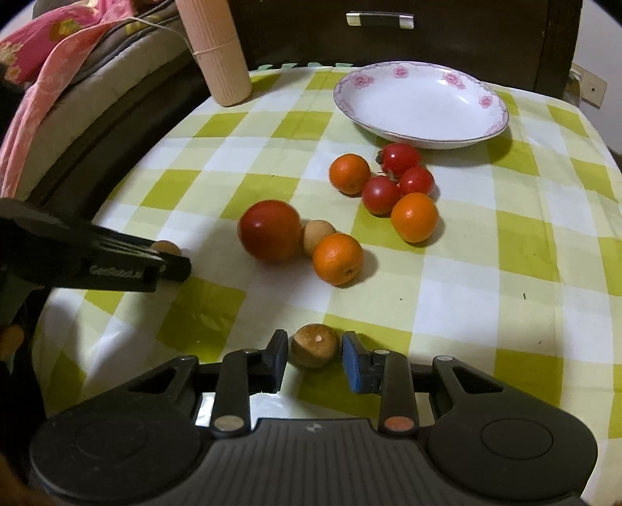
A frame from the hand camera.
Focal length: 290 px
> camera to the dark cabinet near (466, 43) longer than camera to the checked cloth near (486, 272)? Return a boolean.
True
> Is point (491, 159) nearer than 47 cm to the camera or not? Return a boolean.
True
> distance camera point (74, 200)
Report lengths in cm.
25
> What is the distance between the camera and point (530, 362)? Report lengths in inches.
5
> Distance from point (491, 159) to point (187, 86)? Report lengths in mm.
430
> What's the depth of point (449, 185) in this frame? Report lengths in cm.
21
